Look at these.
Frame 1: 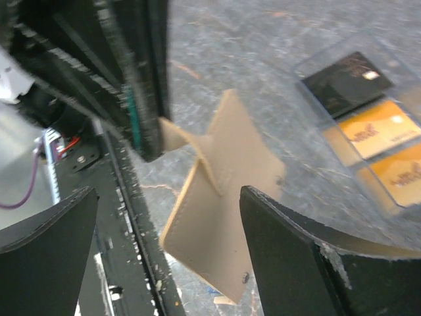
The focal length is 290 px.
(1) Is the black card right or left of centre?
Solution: right
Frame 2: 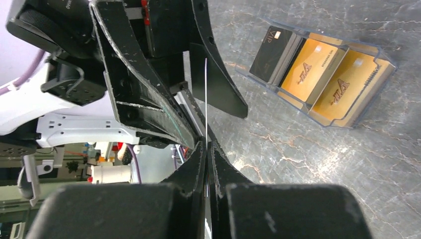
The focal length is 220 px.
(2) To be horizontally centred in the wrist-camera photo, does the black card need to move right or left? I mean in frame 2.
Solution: left
